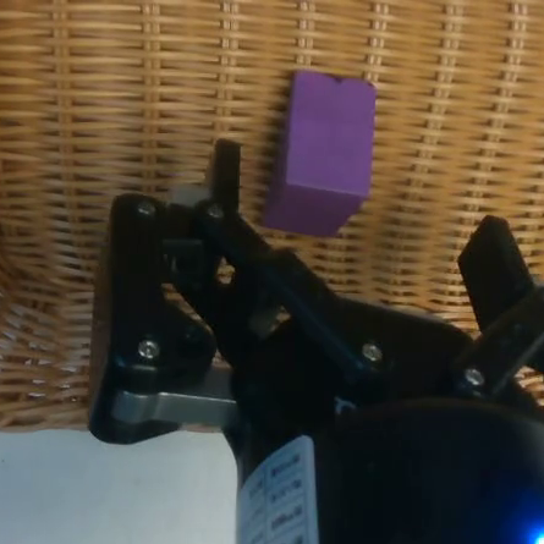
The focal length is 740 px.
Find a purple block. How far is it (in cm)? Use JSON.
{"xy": [320, 186], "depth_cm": 24.9}
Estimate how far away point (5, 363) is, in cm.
27.3
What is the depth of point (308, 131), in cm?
25.2
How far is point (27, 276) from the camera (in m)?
0.29
